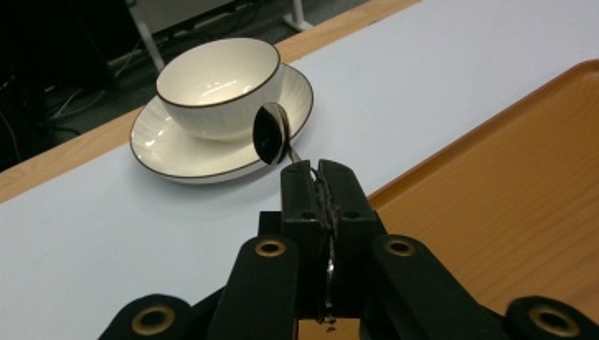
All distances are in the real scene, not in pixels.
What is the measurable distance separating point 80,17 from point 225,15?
908 mm

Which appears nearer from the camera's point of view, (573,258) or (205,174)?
(573,258)

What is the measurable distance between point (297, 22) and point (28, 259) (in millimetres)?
1748

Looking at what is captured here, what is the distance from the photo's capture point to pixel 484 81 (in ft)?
1.198

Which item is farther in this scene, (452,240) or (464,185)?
(464,185)

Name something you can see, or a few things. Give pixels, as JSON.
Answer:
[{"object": "spoon", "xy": [271, 134]}]

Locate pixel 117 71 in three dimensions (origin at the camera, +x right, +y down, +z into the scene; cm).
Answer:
(-93.5, -50.5, 180.1)

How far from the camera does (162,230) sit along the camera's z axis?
292mm

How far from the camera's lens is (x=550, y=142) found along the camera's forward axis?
0.294 m

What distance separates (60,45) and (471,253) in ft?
5.857

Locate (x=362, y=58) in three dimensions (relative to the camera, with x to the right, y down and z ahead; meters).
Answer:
(0.073, -0.131, 0.429)

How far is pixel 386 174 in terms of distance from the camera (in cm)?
30.0

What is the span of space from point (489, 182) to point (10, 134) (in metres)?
1.429

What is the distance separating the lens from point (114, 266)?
27.3cm

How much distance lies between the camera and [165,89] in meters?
0.322

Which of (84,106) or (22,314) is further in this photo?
(84,106)

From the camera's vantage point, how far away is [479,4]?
47.6 cm

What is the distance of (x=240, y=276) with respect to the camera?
65mm
